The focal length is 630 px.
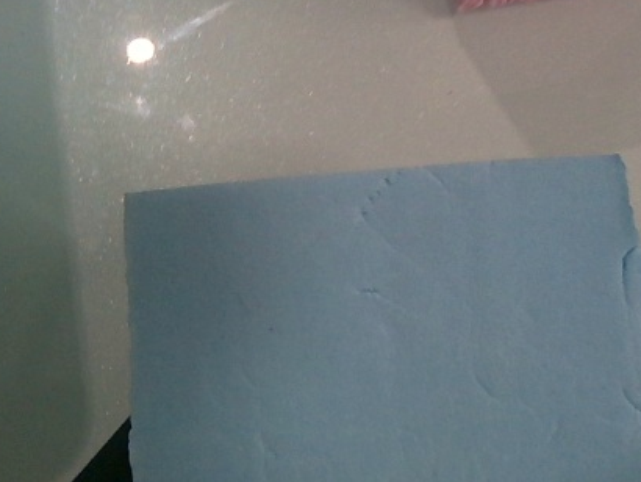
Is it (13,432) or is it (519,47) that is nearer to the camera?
(13,432)

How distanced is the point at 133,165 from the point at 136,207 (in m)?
0.074

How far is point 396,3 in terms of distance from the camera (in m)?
0.156

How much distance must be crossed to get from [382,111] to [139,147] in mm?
58

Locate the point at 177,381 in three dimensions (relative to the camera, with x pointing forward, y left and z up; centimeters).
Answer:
(6.8, 1.6, -1.5)

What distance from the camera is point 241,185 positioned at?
0.074m

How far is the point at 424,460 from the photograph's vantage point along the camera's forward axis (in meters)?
0.068

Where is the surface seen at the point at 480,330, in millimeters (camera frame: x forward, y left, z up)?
(72, -18, -10)

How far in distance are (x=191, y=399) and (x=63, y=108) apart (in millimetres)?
101

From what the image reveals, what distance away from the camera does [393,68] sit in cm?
15.2

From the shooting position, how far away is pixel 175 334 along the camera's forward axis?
0.228ft

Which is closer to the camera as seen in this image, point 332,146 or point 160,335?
point 160,335

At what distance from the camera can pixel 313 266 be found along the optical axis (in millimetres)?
72

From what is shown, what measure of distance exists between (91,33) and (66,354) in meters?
0.076

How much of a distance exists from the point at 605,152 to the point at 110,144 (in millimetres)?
118

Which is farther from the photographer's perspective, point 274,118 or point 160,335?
point 274,118

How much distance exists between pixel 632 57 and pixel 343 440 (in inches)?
5.35

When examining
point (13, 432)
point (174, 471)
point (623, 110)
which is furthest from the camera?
point (623, 110)

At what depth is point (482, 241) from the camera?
0.245 feet

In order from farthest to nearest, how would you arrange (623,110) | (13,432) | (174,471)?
(623,110) → (13,432) → (174,471)

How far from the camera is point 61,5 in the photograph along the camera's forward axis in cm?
14.9

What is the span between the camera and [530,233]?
7.5 centimetres

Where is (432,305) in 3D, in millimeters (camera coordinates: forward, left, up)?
(72, -13, -7)
